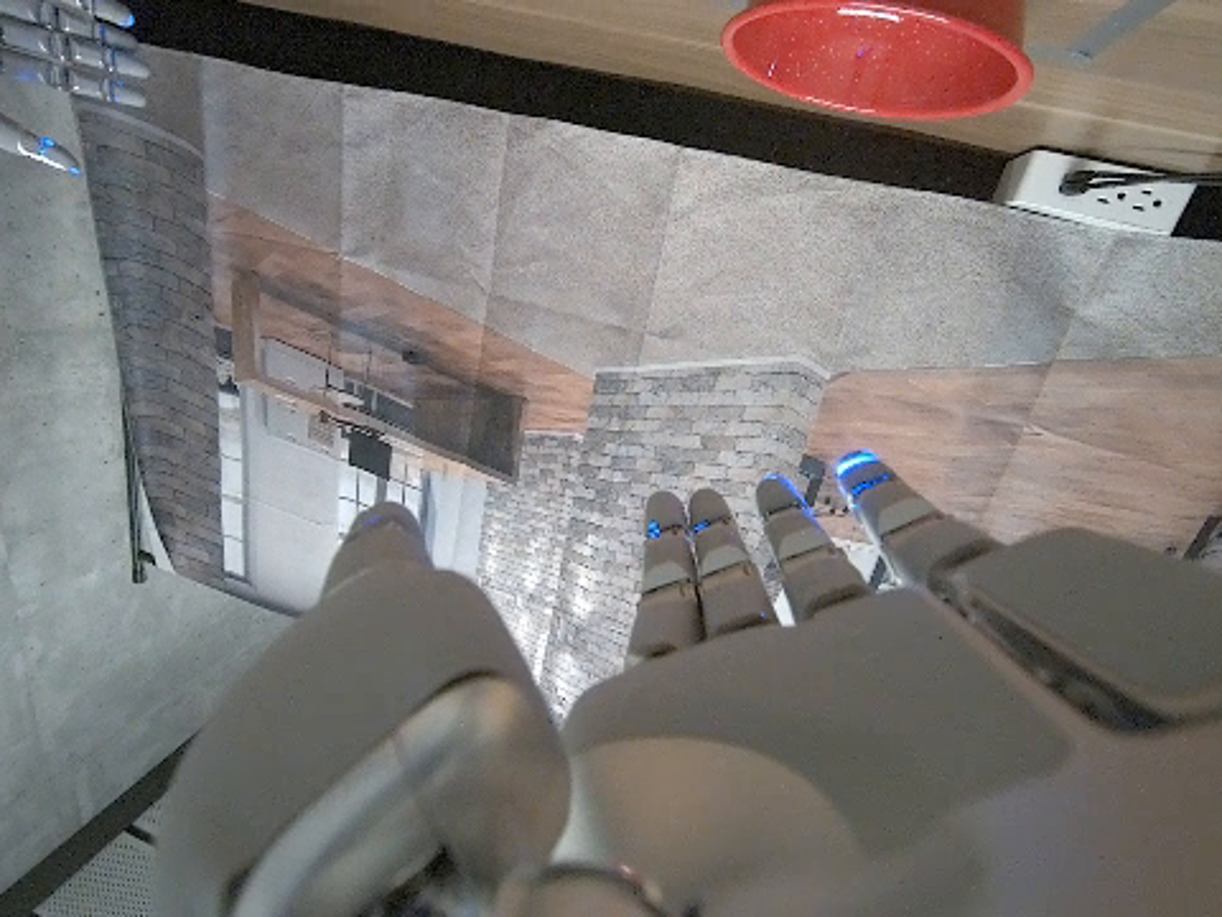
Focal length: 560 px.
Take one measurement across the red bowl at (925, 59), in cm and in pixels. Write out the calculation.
True size ≈ 15.6 cm
Edge pixels: (731, 59), (1027, 59)
Apparent size = 1027 - 731 = 296 px
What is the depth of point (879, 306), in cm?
62.6
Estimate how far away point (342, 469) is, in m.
0.90
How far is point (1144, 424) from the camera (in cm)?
58.0
